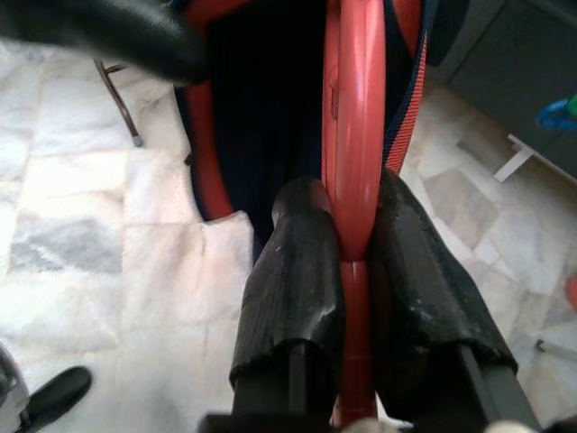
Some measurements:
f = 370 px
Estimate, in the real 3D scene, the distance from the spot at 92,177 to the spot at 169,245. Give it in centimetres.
Approx. 30.3 cm.
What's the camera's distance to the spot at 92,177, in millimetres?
Approx. 1002 mm.
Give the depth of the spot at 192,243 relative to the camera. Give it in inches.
Approx. 37.8 in.
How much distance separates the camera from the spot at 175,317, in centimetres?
Approx. 84.9 cm.
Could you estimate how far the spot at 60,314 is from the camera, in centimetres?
Approx. 79.8 cm.
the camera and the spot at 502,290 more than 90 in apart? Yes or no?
No.
